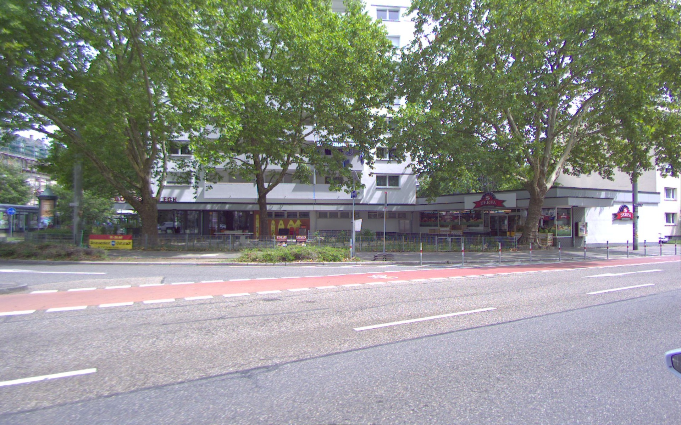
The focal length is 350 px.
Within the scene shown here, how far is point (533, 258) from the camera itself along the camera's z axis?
16.1m

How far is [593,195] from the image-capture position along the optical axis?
24517 mm

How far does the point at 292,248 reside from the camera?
1454 cm

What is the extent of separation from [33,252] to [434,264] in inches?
654

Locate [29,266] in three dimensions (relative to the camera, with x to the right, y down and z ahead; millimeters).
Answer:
(-10504, 1644, 11699)

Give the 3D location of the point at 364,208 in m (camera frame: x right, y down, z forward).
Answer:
(2.09, -0.63, 34.91)

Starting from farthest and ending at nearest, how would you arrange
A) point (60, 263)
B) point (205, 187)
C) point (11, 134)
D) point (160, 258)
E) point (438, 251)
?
point (205, 187), point (11, 134), point (438, 251), point (160, 258), point (60, 263)

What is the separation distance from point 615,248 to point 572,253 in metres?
6.40

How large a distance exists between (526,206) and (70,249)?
82.9 ft

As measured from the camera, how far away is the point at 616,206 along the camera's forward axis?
1115 inches

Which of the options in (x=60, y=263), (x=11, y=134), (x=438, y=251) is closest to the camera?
(x=60, y=263)

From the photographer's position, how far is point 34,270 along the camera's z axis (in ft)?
34.3

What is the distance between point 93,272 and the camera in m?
10.3

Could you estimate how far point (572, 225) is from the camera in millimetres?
26539

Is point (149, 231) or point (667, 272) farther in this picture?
point (149, 231)

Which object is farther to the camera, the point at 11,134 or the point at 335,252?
the point at 11,134

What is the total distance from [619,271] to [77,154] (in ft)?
90.8

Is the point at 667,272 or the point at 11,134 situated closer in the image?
the point at 667,272

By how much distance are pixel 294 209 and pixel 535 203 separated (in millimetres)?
20930

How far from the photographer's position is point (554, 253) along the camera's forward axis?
1873 centimetres

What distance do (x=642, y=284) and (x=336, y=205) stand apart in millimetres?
25791

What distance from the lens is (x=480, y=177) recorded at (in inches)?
3065

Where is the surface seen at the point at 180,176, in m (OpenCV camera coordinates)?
(-15.64, -3.55, 33.63)
